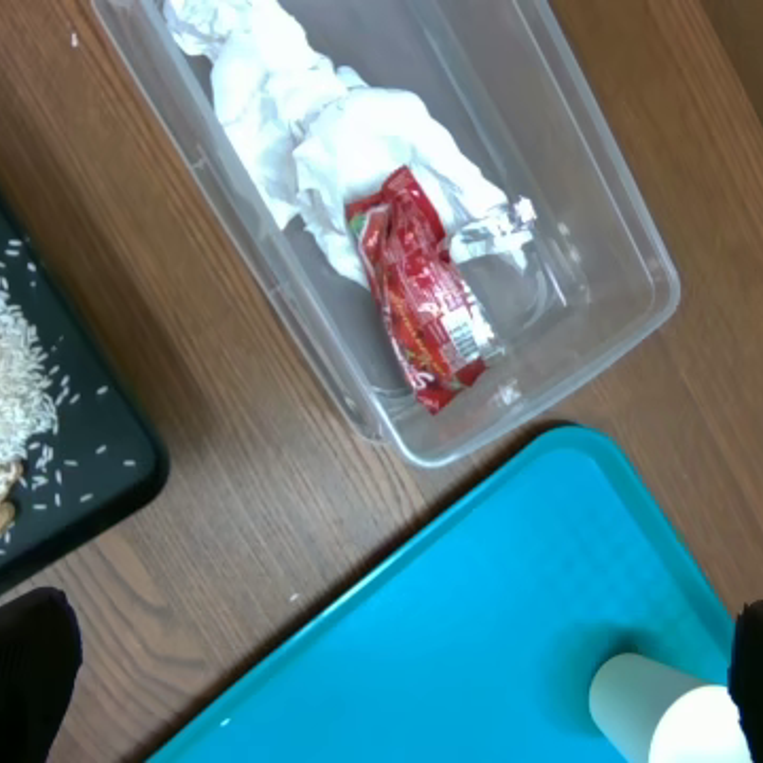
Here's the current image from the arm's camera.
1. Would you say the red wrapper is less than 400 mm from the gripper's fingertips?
yes
